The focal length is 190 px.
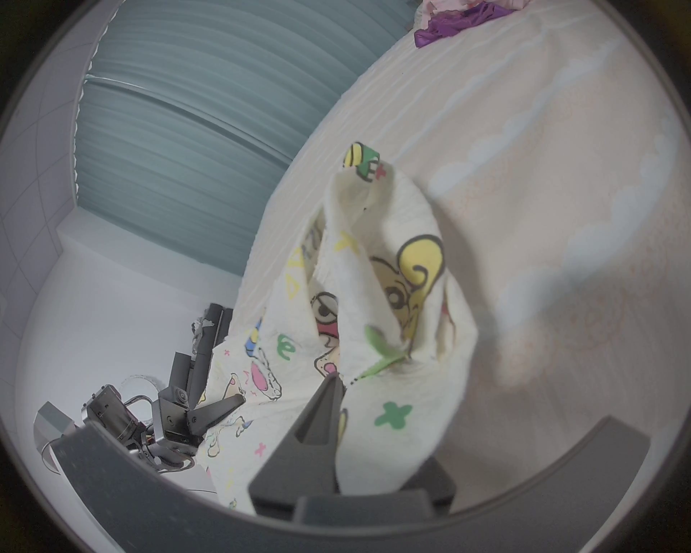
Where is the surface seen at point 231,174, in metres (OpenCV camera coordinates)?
(-0.977, -0.878, 1.322)

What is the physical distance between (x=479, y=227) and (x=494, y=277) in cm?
2.4

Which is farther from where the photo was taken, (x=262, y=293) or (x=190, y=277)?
(x=190, y=277)

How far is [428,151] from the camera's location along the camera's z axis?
0.111m

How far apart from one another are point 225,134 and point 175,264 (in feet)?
5.049

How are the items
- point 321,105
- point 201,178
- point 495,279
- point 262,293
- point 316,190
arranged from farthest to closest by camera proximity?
point 201,178 → point 321,105 → point 262,293 → point 316,190 → point 495,279

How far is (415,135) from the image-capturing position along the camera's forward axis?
0.130 meters

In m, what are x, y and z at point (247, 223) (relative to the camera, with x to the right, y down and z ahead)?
(-1.003, -0.546, 1.733)

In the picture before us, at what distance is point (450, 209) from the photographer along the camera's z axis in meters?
0.085

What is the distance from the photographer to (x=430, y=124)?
11.8 centimetres

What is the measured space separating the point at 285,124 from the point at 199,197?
1047mm

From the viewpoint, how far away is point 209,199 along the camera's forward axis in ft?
4.721

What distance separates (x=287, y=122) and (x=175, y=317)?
2.314 metres

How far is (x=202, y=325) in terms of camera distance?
5.427 feet

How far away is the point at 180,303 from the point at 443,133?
103.53 inches

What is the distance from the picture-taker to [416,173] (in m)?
0.116

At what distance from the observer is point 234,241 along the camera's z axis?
1847 mm

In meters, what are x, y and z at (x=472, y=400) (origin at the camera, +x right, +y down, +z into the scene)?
(0.045, 0.043, 0.050)

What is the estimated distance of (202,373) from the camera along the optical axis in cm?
137.8

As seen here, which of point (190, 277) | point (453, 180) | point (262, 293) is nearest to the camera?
point (453, 180)

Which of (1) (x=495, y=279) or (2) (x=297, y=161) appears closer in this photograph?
(1) (x=495, y=279)

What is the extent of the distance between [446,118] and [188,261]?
2.582 m

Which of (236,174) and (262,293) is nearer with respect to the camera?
(262,293)
